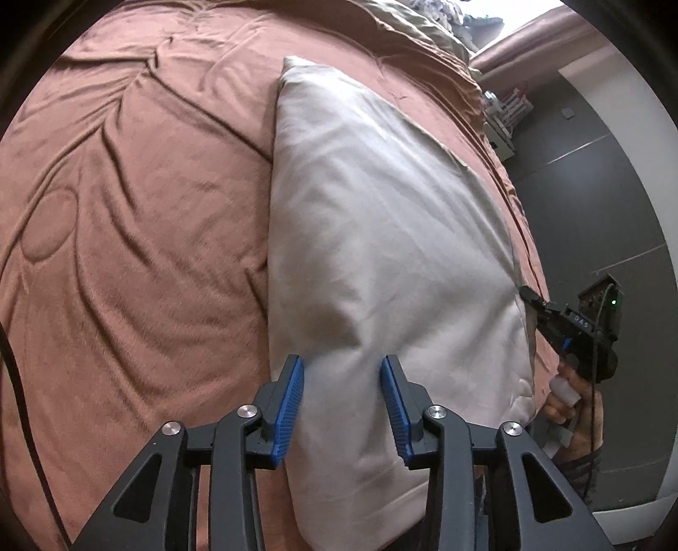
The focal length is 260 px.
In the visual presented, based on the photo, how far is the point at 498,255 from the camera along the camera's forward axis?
0.249 metres

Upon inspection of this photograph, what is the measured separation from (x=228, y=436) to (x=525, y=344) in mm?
280

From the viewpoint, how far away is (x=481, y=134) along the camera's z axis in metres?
0.590

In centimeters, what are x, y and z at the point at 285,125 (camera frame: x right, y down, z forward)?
(-4.0, -12.5, 16.2)

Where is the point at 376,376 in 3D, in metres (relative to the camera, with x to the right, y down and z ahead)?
(0.018, 0.040, 0.121)

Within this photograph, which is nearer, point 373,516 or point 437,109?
point 373,516

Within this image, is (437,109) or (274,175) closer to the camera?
(274,175)

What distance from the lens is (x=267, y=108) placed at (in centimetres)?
19.9

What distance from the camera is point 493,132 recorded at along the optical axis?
1.077m

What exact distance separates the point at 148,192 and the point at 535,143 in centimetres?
187.8

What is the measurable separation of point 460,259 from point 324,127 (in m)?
0.147

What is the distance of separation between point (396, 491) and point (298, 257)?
0.456 ft

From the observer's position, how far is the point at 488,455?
6.2cm

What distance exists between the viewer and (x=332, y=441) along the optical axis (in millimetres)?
109

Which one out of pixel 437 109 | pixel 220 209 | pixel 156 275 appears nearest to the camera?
pixel 156 275

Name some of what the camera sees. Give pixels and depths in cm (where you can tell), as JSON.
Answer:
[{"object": "black cable", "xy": [22, 402]}, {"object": "rust-brown blanket", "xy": [136, 203], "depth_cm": 12.1}, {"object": "dark grey wall", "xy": [593, 203]}, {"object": "large light grey garment", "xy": [381, 237], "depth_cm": 14.5}, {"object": "olive sheet", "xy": [407, 25]}]

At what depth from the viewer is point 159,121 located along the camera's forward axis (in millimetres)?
138

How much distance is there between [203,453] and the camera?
0.062m
